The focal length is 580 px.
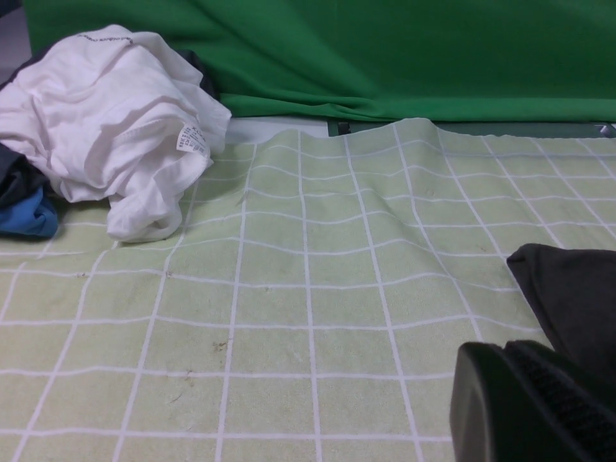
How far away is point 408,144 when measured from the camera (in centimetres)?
54.7

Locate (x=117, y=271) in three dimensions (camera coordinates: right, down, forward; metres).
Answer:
(-0.129, 0.027, 0.388)

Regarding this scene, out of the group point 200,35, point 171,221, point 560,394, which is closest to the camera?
point 560,394

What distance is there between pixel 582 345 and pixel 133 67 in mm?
373

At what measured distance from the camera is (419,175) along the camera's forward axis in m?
0.52

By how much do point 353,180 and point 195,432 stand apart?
11.24 inches

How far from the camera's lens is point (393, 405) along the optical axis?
0.30 metres

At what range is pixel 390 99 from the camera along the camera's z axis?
0.63 metres

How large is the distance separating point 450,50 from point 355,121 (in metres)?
0.12

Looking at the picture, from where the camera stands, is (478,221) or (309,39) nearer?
(478,221)

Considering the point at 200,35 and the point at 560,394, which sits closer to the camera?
the point at 560,394

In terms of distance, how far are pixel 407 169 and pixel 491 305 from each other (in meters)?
0.18

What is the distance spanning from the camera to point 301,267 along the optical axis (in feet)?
1.32

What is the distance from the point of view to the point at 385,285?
0.39 m

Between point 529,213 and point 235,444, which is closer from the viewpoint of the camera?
point 235,444

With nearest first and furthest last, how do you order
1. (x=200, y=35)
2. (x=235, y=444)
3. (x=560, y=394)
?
(x=560, y=394), (x=235, y=444), (x=200, y=35)

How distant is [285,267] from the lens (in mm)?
400

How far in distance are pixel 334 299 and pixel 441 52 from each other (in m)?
0.35

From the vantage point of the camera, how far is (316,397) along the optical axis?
306mm

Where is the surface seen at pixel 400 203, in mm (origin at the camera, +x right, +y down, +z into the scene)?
(76, -22, 483)

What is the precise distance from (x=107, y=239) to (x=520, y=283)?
290 mm

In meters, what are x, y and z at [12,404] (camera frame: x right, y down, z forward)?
(-0.153, 0.090, 0.294)

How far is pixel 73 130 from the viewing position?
42.2cm
